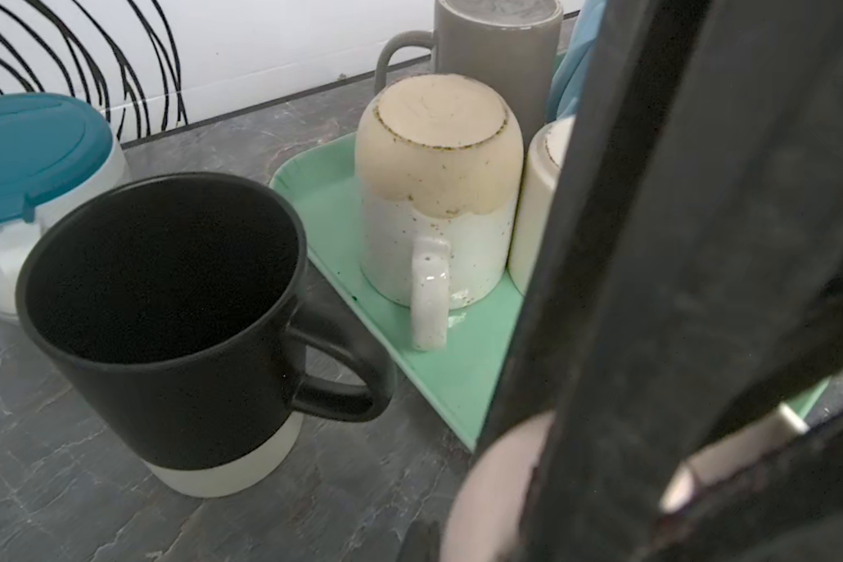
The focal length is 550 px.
- Which of the thin handle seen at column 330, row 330 or the dark mug would come nearer the other if slid rightward in the camera's view?
= the dark mug
- Which horizontal direction in the image must a gripper holding the thin handle go to deliver it to the dark mug, left or right?
= left
